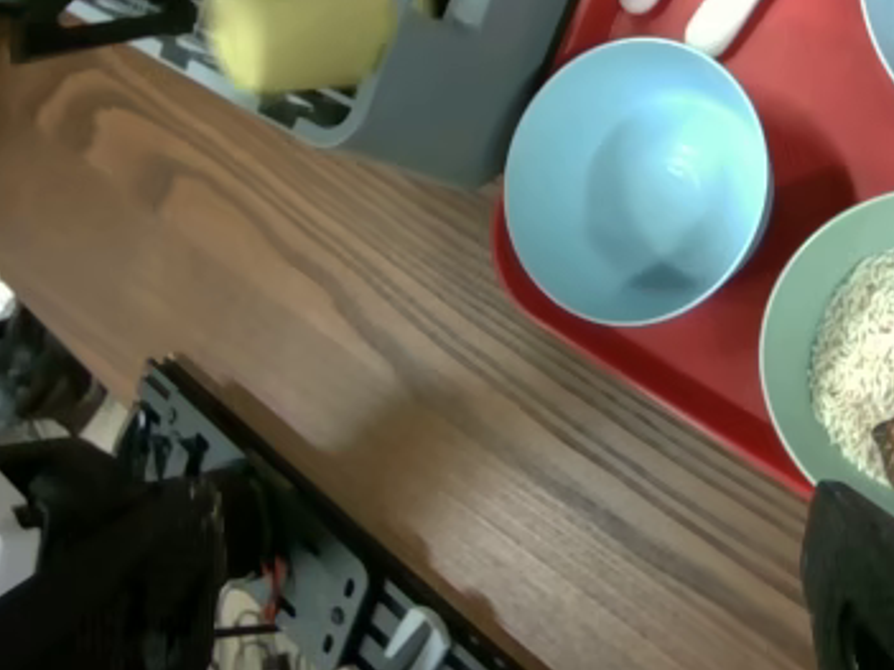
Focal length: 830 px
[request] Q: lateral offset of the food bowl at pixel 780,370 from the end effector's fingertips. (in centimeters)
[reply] 9.9 cm right
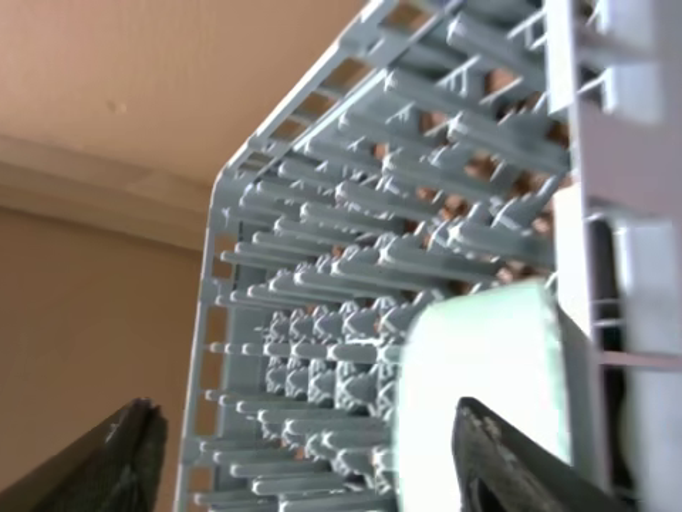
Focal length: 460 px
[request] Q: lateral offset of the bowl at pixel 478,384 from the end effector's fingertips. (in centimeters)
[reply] 5.4 cm right
